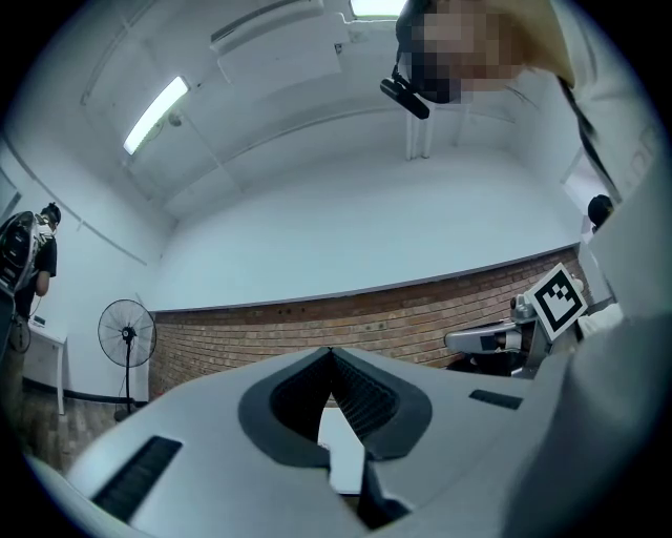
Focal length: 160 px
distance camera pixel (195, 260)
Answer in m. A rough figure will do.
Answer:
Around 1.6 metres.
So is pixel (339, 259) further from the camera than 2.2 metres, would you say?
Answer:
Nope
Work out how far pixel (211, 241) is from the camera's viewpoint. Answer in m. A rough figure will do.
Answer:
That's 1.7 metres.
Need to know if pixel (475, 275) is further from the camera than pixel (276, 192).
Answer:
Nope
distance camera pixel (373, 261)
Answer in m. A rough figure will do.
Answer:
Pixel (373, 261) sits about 1.1 metres away.
